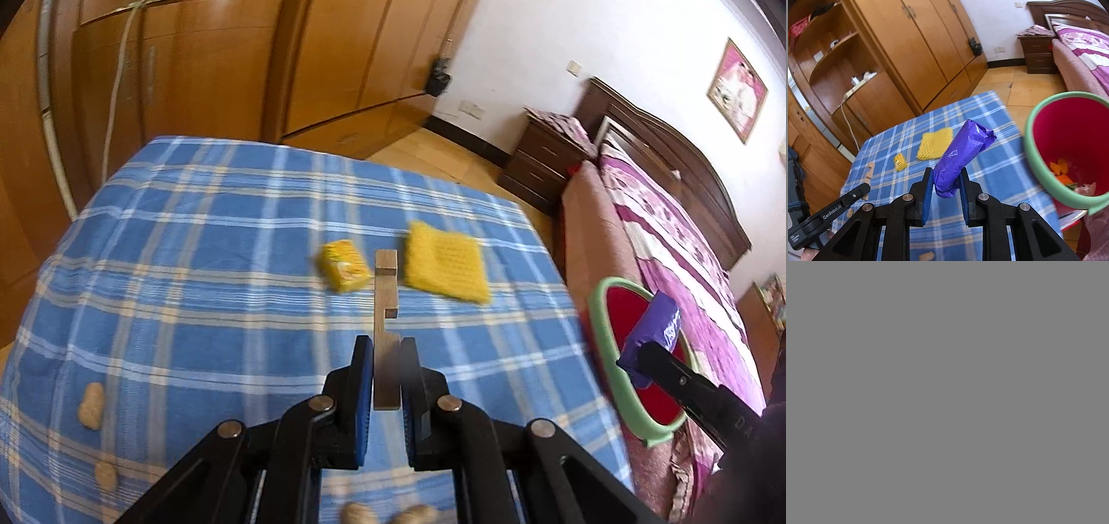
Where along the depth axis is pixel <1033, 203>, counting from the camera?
Around 140 mm
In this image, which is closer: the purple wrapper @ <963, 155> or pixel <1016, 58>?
The purple wrapper @ <963, 155>
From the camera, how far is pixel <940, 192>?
Around 112 mm
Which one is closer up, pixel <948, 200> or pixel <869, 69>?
Pixel <948, 200>
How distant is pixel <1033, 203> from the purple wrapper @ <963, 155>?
Around 138 mm
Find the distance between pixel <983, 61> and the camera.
Around 1800 mm
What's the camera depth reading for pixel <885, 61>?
Around 733 mm
